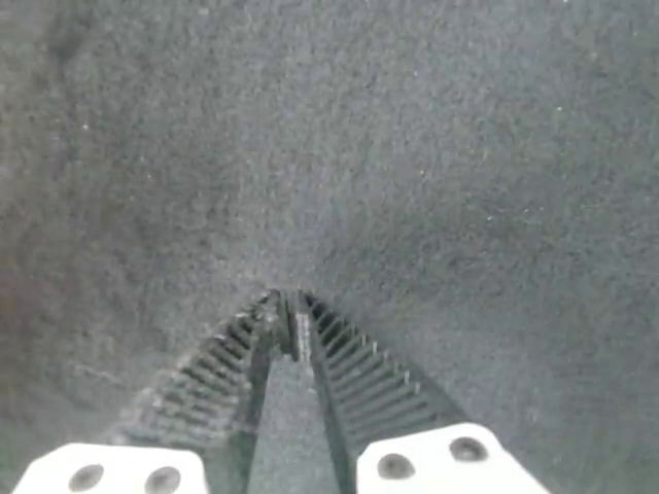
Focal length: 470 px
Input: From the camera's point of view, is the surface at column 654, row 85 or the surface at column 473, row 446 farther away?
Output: surface at column 654, row 85
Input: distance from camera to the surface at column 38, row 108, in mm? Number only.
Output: 127
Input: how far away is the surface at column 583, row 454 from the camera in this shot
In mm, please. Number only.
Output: 151
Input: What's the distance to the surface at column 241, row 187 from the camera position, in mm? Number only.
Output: 132
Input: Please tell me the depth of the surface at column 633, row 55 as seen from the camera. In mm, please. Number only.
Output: 126
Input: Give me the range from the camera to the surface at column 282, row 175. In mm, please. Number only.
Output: 131
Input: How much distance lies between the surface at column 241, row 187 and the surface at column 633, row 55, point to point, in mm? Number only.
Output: 113
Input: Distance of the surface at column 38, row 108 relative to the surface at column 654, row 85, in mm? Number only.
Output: 168
